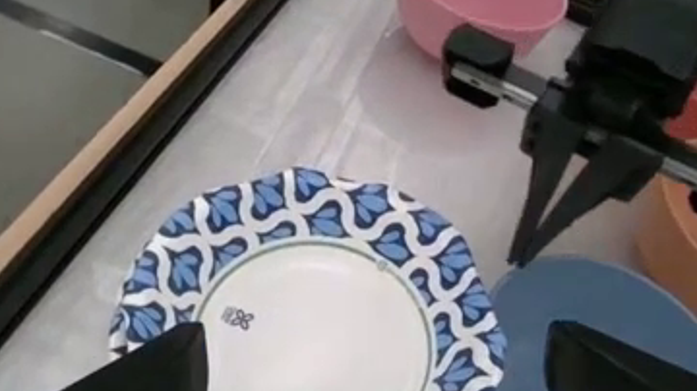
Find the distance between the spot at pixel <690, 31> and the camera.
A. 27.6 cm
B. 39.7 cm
A
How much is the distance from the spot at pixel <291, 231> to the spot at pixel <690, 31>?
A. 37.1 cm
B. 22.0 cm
B
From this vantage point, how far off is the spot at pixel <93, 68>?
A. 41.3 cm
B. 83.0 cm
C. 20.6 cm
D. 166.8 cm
D
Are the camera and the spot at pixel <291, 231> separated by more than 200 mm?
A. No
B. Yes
B
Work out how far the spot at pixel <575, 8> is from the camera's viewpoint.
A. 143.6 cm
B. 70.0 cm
B
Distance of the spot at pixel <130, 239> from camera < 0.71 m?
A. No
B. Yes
B
